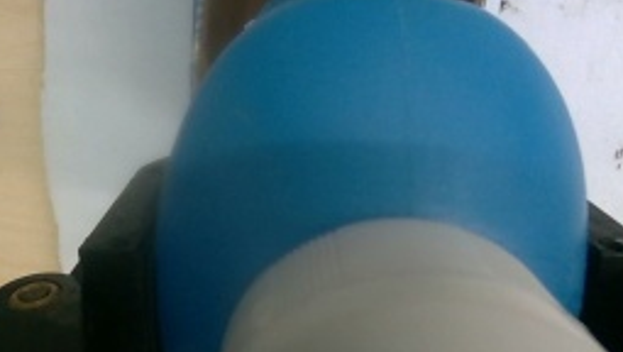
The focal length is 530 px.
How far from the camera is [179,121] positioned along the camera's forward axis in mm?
369

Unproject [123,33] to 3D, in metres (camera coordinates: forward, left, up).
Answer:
(0.346, 0.126, 0.096)

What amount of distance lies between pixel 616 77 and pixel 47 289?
407mm

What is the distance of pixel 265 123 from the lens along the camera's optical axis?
71mm

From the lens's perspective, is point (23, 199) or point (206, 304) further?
point (23, 199)

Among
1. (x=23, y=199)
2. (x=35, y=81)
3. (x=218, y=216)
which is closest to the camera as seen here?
(x=218, y=216)

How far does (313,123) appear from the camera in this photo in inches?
2.74

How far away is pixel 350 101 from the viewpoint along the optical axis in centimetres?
7.0

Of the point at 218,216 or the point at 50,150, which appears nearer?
the point at 218,216

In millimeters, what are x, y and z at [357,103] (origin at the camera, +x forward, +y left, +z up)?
(70, -6, 10)

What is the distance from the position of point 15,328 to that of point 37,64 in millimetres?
351

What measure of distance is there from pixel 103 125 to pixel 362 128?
0.337 metres

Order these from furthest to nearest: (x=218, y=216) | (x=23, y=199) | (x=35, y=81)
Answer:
1. (x=23, y=199)
2. (x=35, y=81)
3. (x=218, y=216)

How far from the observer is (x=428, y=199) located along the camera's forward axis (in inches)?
2.68

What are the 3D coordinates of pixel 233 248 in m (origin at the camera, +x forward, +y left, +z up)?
(0.070, 0.010, -0.009)

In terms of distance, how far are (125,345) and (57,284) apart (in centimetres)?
1.4

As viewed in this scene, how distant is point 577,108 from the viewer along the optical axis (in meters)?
0.386

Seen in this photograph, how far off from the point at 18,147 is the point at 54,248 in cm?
8.4

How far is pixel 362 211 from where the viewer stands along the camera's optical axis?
6.7cm

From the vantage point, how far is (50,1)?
337mm

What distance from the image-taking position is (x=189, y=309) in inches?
2.91

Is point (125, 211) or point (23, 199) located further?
point (23, 199)

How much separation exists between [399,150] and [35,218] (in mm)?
403
